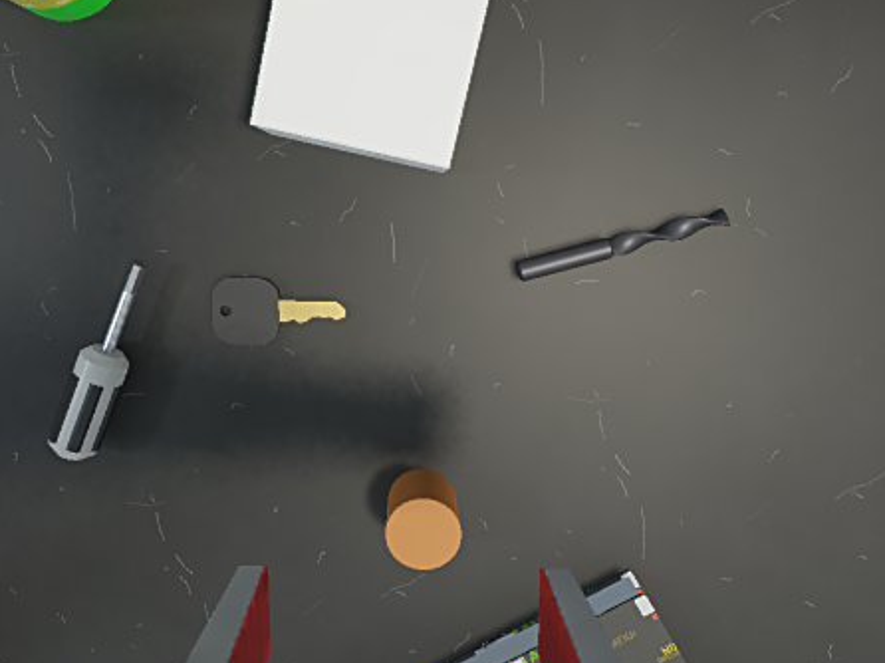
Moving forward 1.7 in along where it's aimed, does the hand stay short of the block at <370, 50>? Yes.
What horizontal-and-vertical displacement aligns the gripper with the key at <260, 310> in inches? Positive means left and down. (2.0, -2.1)
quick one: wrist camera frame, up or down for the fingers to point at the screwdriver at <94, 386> up
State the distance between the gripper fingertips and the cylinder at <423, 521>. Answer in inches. 3.0
